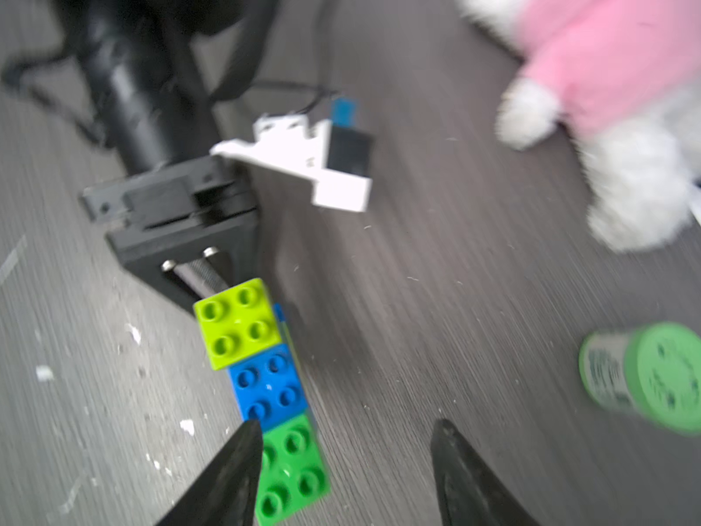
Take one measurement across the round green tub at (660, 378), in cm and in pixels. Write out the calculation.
Actual size ≈ 6.8 cm
Edges: (638, 416), (668, 322)
Apparent size = √((668 − 638)² + (416 − 322)²) = 99 px
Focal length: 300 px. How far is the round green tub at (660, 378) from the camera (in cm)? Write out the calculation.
Distance = focal length × actual size / apparent size = 300 × 6.8 / 99 = 20.6 cm
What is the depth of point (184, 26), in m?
0.137
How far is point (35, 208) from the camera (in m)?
0.228
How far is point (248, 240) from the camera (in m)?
0.153
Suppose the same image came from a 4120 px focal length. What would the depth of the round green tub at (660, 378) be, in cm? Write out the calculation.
Distance = focal length × actual size / apparent size = 4120 × 6.8 / 99 = 283.0 cm
